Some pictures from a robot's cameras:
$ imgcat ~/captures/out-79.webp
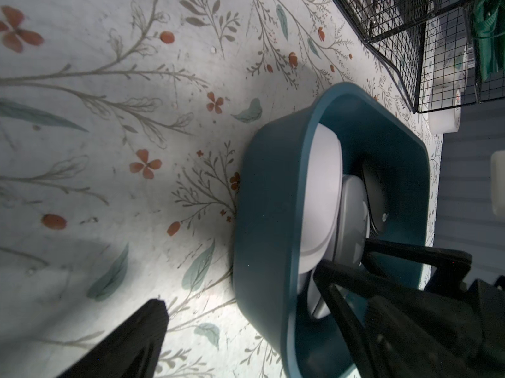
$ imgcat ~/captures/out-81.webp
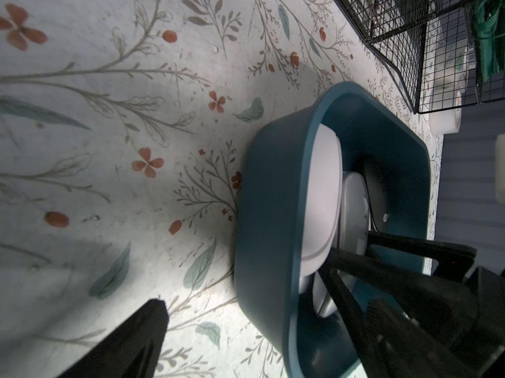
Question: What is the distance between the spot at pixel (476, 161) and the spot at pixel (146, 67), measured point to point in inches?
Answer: About 32.1 in.

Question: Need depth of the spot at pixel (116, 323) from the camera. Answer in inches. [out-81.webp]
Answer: About 4.3 in.

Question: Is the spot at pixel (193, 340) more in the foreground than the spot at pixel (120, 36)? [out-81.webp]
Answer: No.

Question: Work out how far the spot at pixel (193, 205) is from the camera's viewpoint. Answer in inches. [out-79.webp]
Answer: About 5.1 in.

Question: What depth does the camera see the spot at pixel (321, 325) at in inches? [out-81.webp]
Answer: About 6.3 in.

